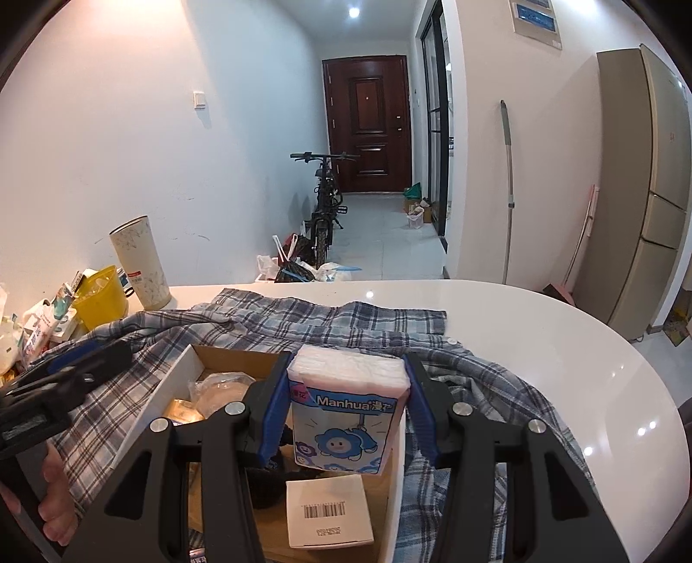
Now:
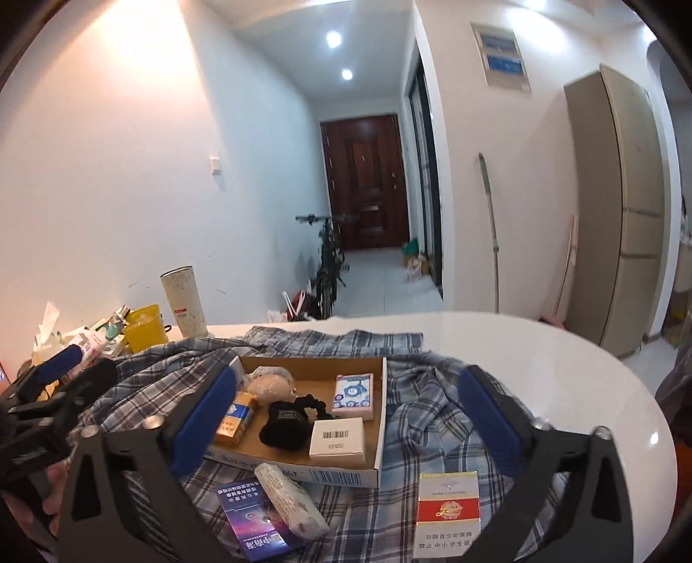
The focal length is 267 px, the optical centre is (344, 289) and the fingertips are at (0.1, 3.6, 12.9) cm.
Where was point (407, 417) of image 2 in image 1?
[433, 473]
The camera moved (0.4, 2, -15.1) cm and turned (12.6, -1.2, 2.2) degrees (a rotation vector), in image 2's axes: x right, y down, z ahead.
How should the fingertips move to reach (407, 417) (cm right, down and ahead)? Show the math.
Same point in image 1: (433, 473)
Lens distortion: too large to triangulate
Estimated depth: about 27.7 cm
Right of the camera: about 7.3 cm
Down from the camera: about 14.8 cm
Offset = (right, down, depth) - fingertips = (7.3, 14.8, 27.7) - (0.1, 3.6, 12.9) = (7.2, 11.2, 14.8) cm
Between the fingers? no
